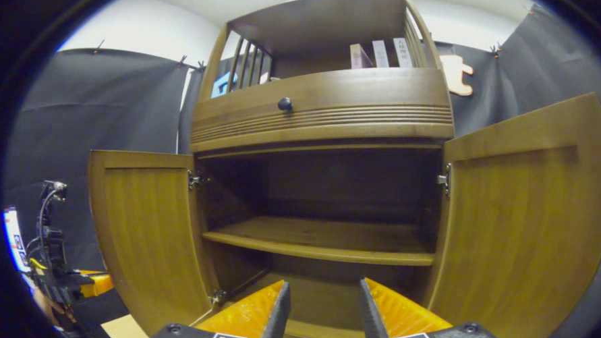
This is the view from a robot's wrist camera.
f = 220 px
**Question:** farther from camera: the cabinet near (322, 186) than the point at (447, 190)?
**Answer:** Yes

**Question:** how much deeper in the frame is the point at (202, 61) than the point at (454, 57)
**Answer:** The point at (202, 61) sits 12.6 inches further back.

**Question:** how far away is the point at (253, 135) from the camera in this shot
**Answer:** Depth: 15.0 inches.

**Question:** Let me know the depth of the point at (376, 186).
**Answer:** Around 24.1 inches.

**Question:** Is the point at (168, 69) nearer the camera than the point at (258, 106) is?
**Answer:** No

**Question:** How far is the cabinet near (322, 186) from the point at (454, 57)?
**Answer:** 38.6 inches or so.

